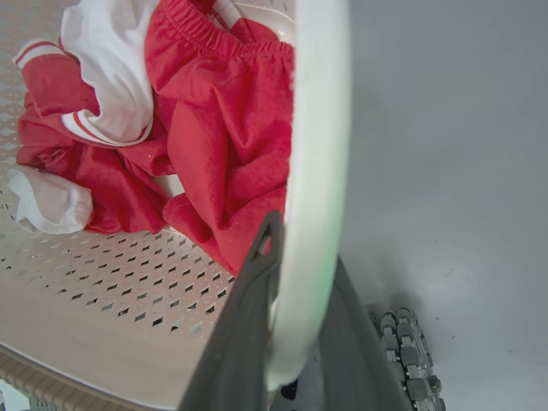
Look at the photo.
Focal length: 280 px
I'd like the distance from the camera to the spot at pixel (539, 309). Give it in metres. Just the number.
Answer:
0.389
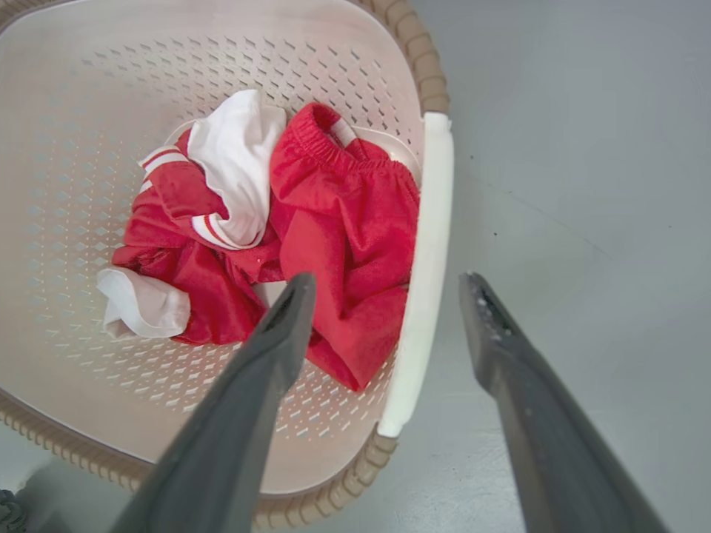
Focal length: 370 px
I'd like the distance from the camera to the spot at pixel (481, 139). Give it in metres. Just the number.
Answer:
0.278
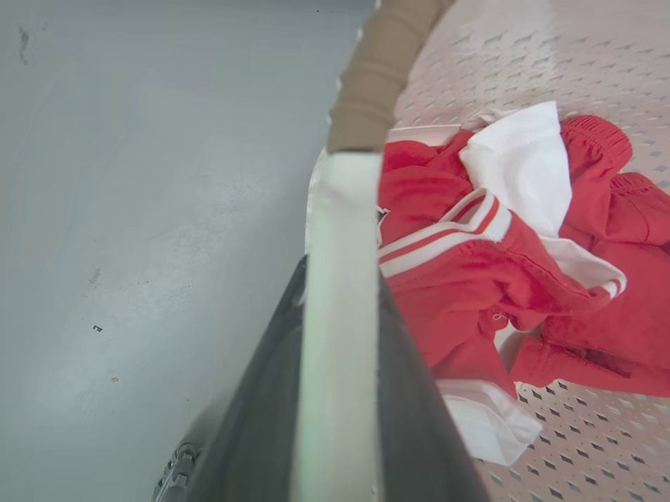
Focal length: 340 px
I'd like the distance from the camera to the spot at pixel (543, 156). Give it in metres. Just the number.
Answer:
0.209
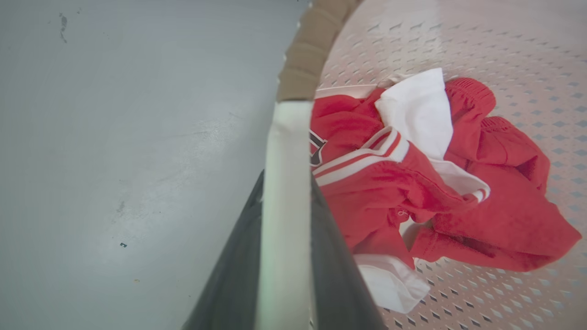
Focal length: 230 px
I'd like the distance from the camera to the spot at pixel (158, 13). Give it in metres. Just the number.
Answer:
0.350
